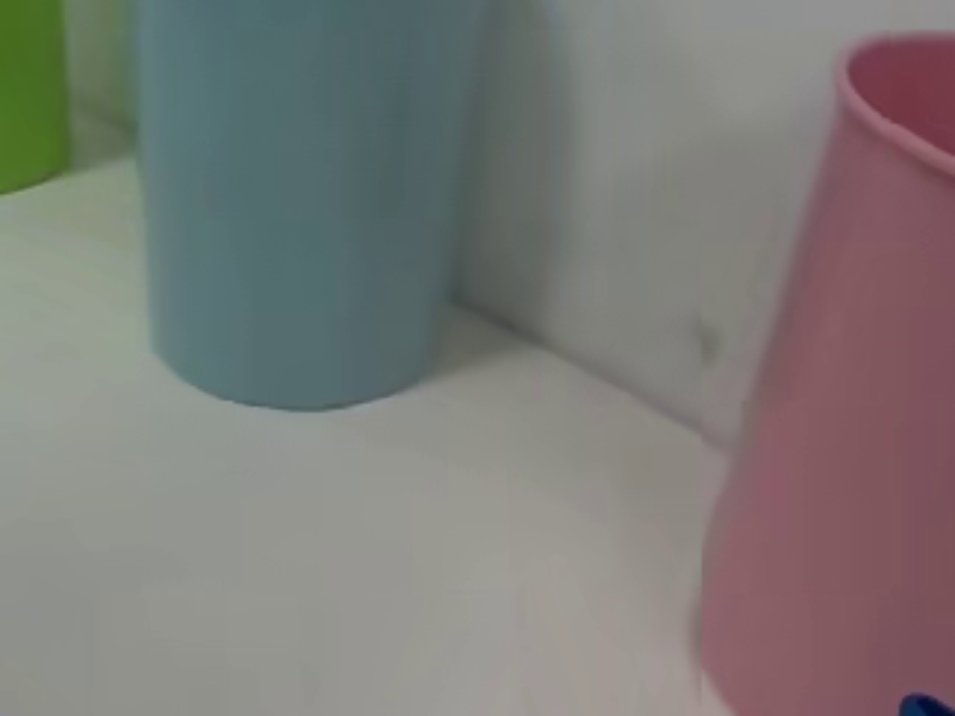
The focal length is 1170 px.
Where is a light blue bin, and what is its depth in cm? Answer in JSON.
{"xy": [305, 69], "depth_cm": 45.1}
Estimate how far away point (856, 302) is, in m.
0.326
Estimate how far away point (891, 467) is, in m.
0.332
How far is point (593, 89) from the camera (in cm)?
53.9
